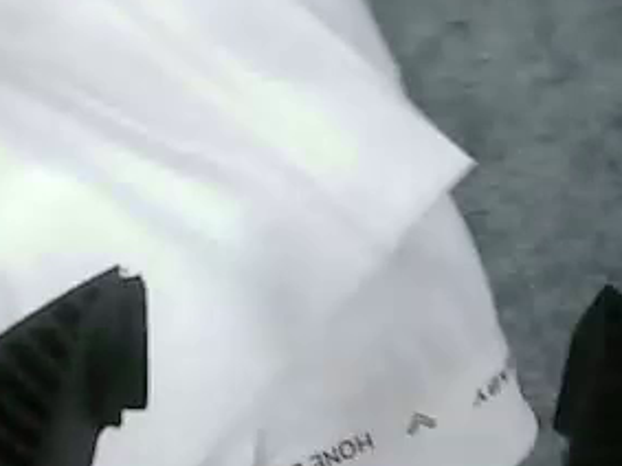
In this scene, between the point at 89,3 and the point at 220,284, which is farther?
the point at 220,284

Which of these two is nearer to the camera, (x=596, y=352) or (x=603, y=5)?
(x=596, y=352)

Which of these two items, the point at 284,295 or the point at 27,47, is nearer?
the point at 27,47

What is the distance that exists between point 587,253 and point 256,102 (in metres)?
0.088

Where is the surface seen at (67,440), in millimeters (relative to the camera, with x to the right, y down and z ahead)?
(-26, 22, 105)

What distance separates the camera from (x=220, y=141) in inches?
6.37

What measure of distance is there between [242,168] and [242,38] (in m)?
0.021

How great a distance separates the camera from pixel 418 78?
0.617ft

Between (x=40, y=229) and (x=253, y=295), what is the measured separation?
3.8 cm

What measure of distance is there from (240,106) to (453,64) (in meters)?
0.048

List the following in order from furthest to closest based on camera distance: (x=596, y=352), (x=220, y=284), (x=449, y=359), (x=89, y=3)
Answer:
(x=449, y=359), (x=220, y=284), (x=89, y=3), (x=596, y=352)

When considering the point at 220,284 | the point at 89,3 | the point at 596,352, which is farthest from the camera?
the point at 220,284

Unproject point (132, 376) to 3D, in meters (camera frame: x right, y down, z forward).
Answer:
(-0.023, 0.019, 0.129)

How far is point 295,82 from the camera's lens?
0.162 m

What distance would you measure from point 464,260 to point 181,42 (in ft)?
0.221

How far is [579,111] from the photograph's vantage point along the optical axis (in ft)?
0.652

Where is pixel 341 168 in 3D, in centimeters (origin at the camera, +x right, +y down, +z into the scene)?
(0.5, -1.1, 16.8)

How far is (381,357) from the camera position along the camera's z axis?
0.190m

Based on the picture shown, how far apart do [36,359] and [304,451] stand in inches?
3.73

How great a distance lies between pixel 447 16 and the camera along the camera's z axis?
18.4 cm

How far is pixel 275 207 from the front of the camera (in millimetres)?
167

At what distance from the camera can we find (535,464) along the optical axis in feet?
0.771

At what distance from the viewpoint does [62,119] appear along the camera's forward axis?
157mm
